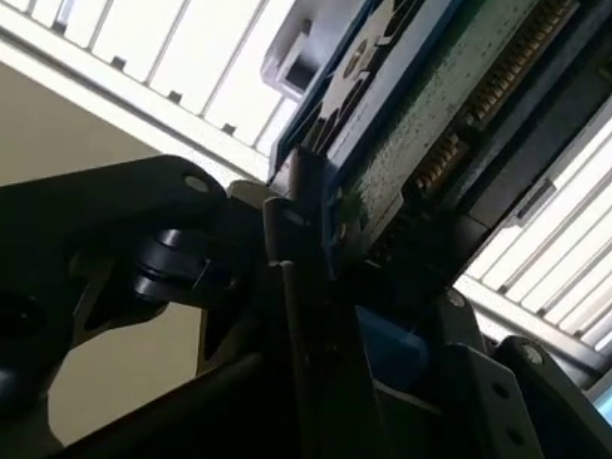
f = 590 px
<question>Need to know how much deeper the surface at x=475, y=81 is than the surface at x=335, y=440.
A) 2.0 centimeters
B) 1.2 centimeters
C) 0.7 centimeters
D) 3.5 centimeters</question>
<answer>D</answer>
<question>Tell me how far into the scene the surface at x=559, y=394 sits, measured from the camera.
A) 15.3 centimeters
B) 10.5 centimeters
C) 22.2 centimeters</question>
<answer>B</answer>
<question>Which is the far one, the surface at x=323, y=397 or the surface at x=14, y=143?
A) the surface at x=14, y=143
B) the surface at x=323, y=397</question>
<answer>A</answer>
